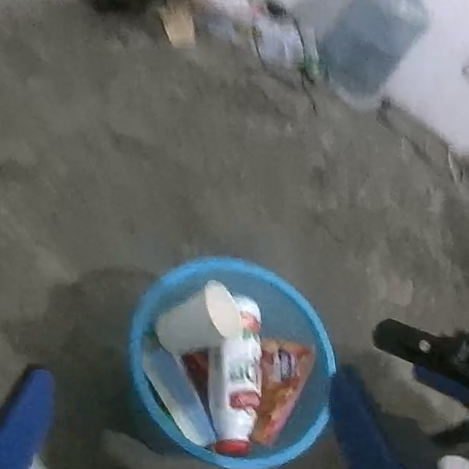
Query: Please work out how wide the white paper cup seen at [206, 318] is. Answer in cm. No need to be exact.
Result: approximately 6 centimeters
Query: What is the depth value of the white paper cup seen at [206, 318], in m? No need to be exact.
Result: approximately 0.53 meters
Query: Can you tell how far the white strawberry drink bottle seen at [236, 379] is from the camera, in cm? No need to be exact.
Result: approximately 56 centimeters
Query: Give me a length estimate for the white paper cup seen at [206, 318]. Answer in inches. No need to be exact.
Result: approximately 4 inches
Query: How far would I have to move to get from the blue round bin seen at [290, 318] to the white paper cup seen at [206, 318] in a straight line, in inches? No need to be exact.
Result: approximately 6 inches
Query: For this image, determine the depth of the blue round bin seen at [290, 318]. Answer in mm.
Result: approximately 613 millimeters
